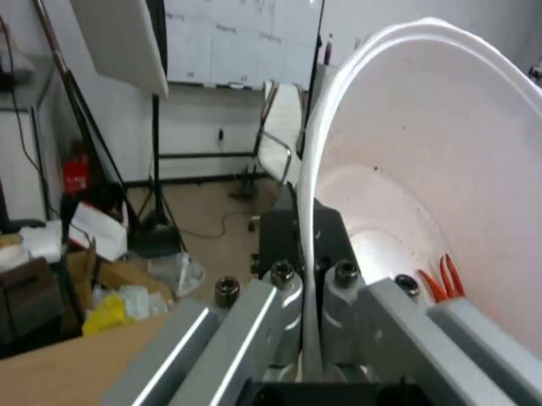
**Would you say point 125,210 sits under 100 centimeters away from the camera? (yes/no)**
no

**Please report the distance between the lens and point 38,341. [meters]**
I'd say 0.706 meters.

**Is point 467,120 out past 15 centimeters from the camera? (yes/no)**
yes

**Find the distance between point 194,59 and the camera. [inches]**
91.7 inches, roughly.

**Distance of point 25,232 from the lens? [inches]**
It's about 35.0 inches away.

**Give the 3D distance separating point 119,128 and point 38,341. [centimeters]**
About 202.0 centimeters.

